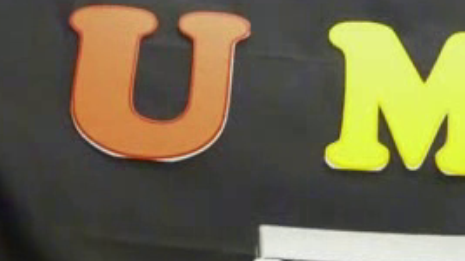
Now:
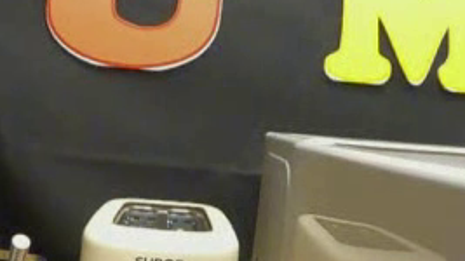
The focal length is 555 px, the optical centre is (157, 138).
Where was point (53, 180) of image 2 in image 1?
[78, 258]
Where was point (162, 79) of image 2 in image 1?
[175, 169]
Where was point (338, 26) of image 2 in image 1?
[339, 116]
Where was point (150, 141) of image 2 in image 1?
[164, 225]
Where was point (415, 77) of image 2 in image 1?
[413, 162]
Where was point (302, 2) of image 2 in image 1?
[305, 93]
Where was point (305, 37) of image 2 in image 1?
[308, 127]
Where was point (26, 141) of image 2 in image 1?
[53, 221]
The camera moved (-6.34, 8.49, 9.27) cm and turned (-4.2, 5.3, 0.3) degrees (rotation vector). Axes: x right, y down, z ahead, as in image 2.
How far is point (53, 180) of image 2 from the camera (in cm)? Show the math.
Match in image 1: (78, 258)
Lens distortion: too large to triangulate
Estimated depth ≈ 79.6 cm
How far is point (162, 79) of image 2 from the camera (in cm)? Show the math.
Match in image 1: (175, 169)
Lens distortion: too large to triangulate
Estimated depth ≈ 81.8 cm
